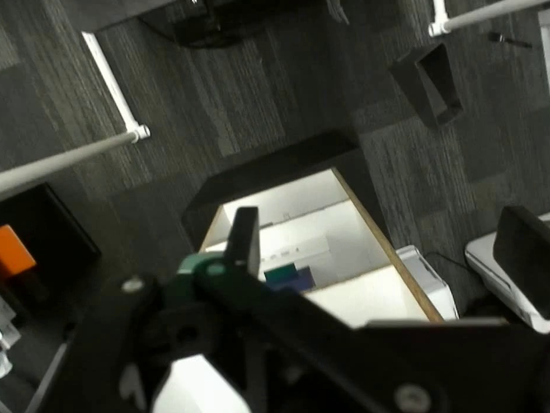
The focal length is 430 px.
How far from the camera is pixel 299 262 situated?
0.725m

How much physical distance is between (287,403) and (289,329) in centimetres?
1.4

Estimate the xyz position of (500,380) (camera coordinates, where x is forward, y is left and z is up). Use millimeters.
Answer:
(76, -41, -32)

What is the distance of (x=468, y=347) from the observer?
8.5 centimetres

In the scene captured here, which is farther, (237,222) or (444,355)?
(237,222)

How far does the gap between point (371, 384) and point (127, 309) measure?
5.7cm

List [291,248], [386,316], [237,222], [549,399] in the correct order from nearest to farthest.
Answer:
1. [549,399]
2. [237,222]
3. [386,316]
4. [291,248]

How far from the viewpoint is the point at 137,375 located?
0.082 meters

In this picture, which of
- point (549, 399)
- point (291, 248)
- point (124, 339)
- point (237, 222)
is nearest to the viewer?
point (549, 399)

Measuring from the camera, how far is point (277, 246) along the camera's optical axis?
751 mm

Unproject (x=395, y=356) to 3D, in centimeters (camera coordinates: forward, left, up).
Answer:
(7.3, -2.1, -2.6)

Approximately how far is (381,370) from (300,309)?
24 millimetres

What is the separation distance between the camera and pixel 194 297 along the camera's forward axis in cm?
11.4

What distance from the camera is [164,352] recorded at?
0.368ft

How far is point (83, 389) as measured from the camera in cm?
7.7

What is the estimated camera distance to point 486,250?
5.375 feet

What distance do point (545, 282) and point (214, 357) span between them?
0.327 ft

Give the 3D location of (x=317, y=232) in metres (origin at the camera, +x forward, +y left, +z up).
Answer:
(0.746, -0.075, -0.045)

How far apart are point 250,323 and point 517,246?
0.330ft

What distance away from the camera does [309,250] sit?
738 mm

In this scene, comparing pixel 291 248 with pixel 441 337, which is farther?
pixel 291 248

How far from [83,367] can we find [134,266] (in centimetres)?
153.7

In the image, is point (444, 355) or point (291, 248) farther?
point (291, 248)
